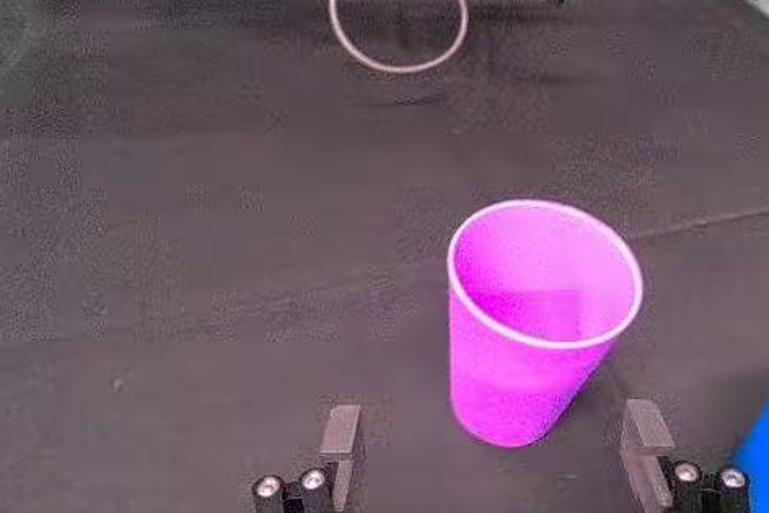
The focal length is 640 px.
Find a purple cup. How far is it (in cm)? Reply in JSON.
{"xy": [546, 280], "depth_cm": 25.2}
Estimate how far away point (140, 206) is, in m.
0.323
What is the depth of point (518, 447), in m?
0.252
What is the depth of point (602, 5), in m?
0.554
